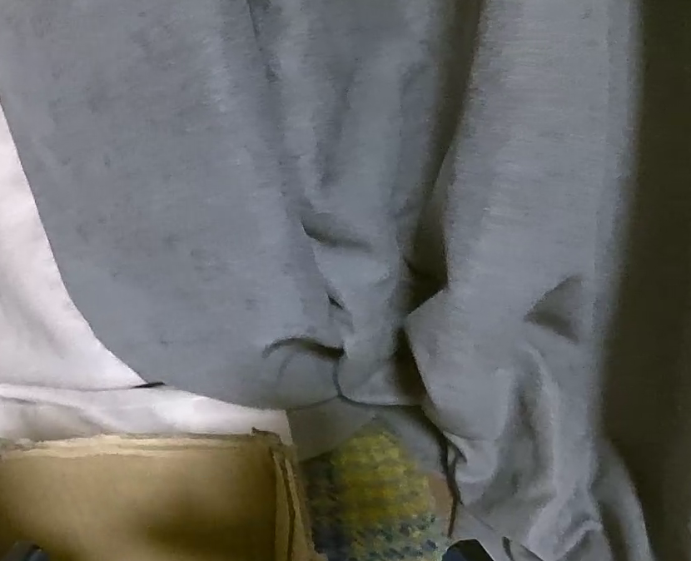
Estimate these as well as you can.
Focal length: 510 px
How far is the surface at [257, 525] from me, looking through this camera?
239 mm
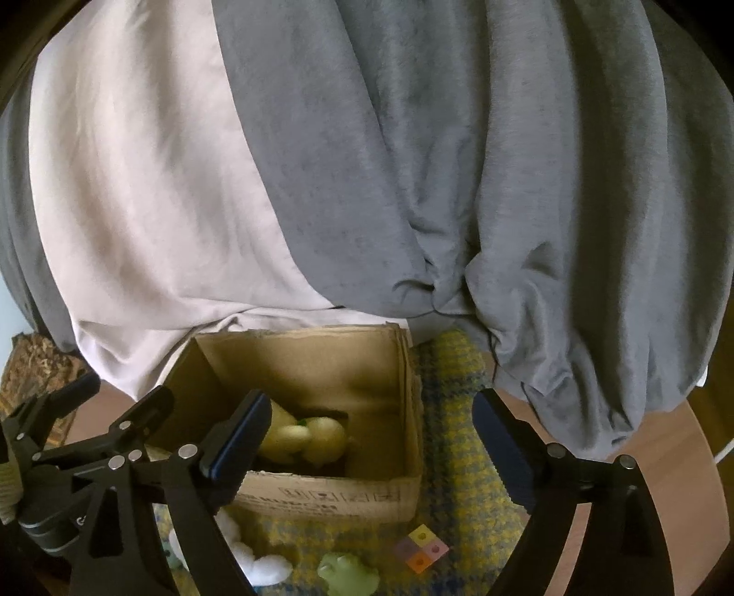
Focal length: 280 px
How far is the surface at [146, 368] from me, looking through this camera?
352 mm
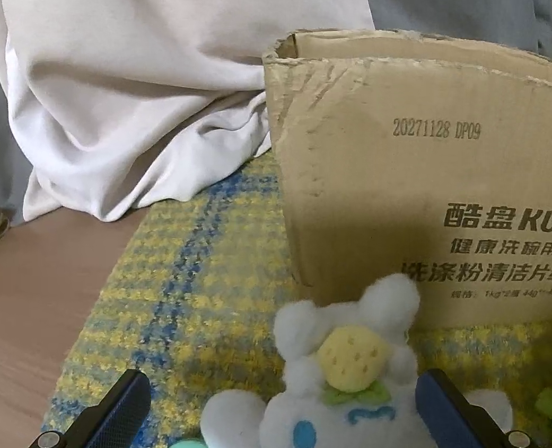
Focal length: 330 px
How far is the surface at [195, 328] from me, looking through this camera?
204 mm
